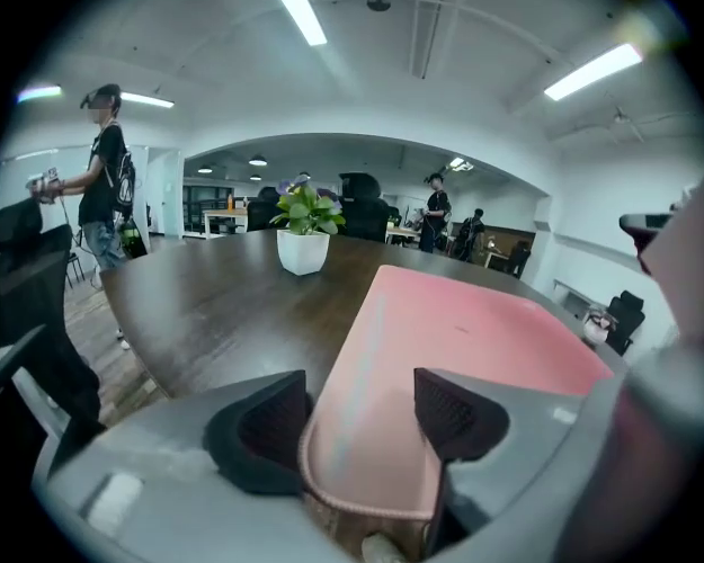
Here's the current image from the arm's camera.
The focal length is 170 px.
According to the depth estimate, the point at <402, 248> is 0.71 m from the camera.
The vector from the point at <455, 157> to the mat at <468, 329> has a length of 3.06 m.
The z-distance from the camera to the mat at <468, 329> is 0.18 m.
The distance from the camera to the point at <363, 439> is 0.07 m.
